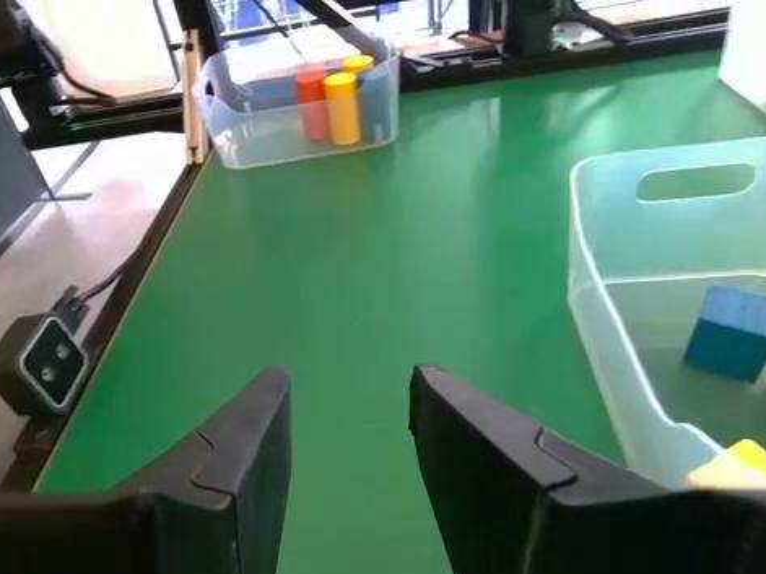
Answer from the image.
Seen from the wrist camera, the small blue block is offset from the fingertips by 18.2 cm to the right.
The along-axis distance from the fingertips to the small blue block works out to 12.0 cm.
